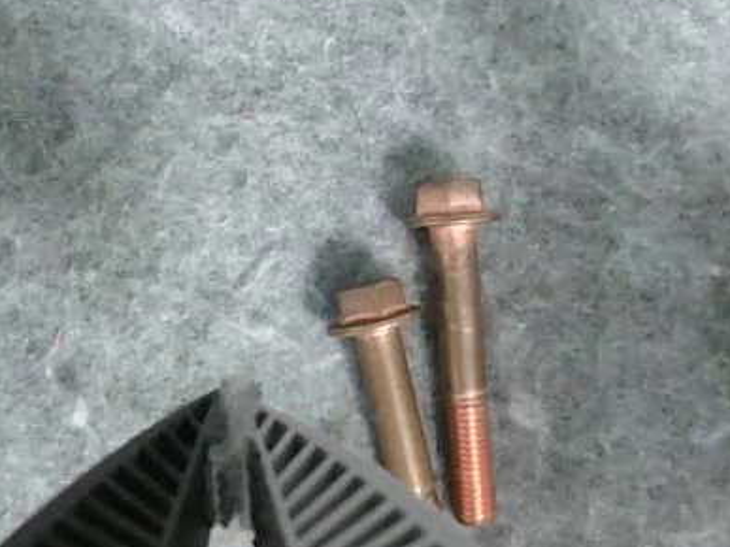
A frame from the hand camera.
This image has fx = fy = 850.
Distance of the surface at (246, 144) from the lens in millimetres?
188 mm
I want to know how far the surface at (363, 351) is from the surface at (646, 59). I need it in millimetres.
97 mm
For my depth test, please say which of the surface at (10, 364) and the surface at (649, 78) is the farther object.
the surface at (649, 78)
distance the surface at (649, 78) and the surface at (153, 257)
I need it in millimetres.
121 mm
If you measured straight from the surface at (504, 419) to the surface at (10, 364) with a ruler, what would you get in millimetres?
109 mm
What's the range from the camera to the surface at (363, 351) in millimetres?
180 mm
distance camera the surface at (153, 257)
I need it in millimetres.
182 mm
